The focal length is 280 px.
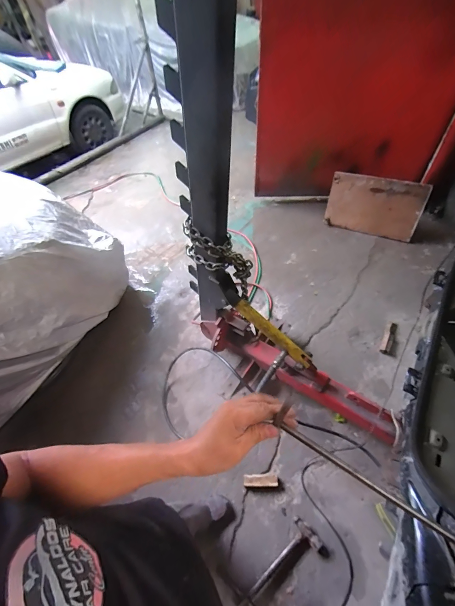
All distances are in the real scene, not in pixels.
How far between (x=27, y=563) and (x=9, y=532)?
0.03 m

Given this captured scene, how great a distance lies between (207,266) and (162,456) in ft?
2.63

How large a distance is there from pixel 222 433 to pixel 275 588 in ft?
3.58

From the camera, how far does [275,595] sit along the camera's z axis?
1.00m

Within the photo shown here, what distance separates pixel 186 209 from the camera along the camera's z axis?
3.288 ft

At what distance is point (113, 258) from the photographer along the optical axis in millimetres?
1605

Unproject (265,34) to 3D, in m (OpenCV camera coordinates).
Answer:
(0.243, -1.704, 1.790)

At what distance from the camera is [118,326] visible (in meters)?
1.90

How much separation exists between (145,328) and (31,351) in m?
0.66

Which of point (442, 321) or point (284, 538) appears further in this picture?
point (284, 538)

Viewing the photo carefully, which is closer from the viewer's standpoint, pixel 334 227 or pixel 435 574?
pixel 435 574

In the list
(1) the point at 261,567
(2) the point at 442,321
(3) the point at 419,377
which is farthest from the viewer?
(1) the point at 261,567

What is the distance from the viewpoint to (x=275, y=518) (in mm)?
1120

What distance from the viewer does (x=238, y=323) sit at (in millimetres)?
1400

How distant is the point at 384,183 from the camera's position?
2039mm

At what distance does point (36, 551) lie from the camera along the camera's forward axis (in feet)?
0.69

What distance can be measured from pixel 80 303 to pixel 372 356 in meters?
1.58

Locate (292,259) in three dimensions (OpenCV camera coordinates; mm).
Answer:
(482, -322, 2092)

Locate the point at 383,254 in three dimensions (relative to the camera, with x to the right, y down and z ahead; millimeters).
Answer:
(1164, -362, 2106)

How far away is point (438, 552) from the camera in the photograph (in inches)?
17.01

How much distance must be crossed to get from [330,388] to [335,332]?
547 mm

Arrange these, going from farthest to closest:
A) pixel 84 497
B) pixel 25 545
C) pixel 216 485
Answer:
1. pixel 216 485
2. pixel 84 497
3. pixel 25 545

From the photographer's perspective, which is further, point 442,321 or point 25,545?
point 442,321
